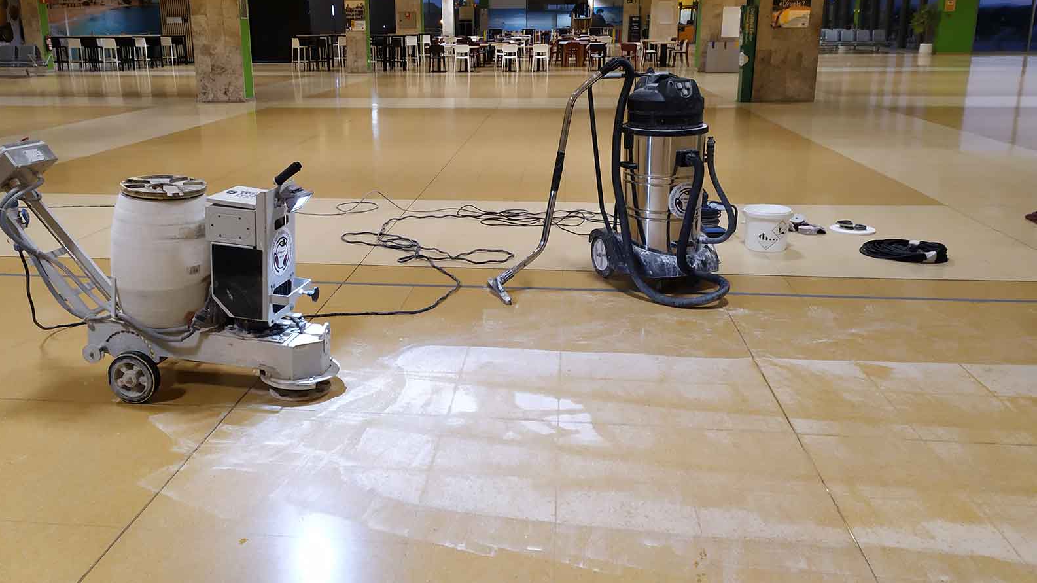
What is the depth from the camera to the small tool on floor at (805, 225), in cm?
493.4
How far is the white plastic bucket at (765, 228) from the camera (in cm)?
452.0
